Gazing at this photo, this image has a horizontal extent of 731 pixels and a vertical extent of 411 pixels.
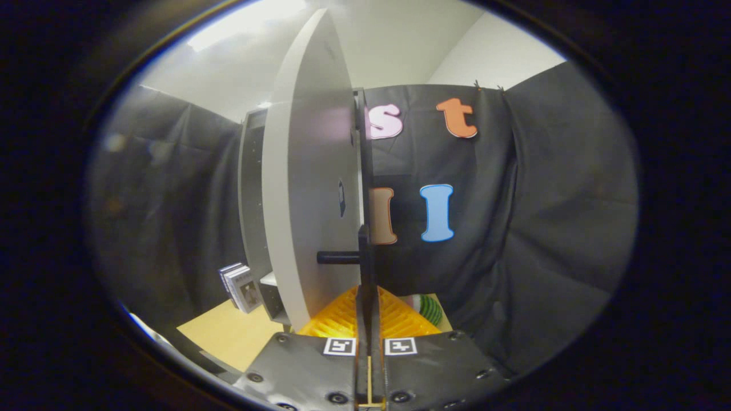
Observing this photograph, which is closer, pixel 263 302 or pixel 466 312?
pixel 263 302

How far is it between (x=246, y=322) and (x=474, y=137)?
1.451 meters

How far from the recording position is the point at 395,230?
0.886m

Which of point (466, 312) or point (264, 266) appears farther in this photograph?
point (466, 312)

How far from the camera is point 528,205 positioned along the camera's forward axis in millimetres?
611

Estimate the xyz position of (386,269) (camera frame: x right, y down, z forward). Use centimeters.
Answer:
(8.2, 34.0, 93.5)

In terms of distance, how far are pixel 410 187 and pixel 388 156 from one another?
0.643ft

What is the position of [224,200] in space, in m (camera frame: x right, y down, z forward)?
(-0.894, -0.087, 0.892)

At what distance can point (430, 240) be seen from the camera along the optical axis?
33.75 inches

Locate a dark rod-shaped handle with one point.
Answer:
(338,257)

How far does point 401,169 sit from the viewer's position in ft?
2.727

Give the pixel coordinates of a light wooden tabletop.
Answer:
(228, 334)

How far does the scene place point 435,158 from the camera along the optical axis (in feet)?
2.578

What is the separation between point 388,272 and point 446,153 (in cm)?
73.4

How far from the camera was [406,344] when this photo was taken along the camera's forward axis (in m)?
0.061

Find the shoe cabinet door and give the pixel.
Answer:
[312,188]

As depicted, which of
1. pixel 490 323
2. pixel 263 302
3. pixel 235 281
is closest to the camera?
pixel 263 302

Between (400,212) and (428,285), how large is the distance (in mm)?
486

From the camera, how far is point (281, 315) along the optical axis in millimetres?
535

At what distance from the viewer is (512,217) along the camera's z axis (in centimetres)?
71.7
